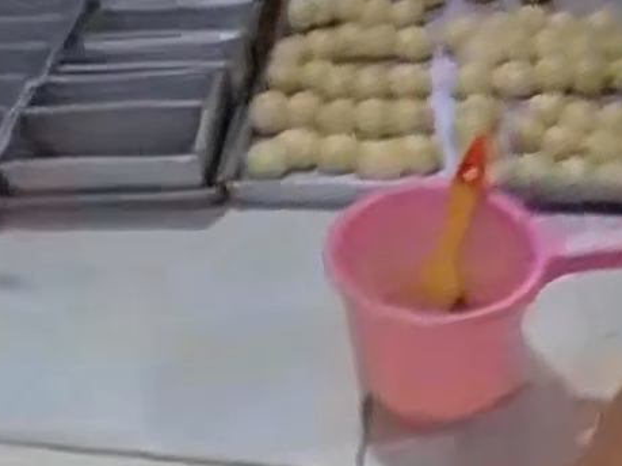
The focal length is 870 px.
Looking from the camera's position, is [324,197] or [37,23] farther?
[37,23]

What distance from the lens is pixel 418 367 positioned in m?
0.605

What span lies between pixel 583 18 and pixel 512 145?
0.247 metres

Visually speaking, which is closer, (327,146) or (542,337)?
(542,337)

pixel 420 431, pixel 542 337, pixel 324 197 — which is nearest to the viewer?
pixel 420 431

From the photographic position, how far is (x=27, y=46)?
100.4cm

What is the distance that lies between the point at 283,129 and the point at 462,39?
268 millimetres

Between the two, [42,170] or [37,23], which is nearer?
[42,170]

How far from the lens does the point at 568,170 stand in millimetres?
785

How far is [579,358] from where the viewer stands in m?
0.676

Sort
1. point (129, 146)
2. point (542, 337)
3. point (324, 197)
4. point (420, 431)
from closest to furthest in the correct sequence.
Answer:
1. point (420, 431)
2. point (542, 337)
3. point (324, 197)
4. point (129, 146)

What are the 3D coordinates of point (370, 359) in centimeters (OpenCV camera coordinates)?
(4.0, 8.6, 59.9)

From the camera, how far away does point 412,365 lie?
0.604 meters

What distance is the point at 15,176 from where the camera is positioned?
32.54 inches

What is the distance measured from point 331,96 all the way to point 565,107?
24.0 centimetres

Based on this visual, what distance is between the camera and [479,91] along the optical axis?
0.935 meters

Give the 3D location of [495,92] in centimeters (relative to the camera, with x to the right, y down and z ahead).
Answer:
(19.9, -15.2, 93.7)

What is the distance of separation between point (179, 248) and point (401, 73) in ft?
1.099

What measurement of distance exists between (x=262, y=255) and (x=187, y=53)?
300 mm

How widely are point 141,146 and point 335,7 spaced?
30.1 cm

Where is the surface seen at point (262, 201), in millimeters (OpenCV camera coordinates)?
(-47, -31, 837)

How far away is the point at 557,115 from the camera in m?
0.868

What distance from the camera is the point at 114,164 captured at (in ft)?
2.613
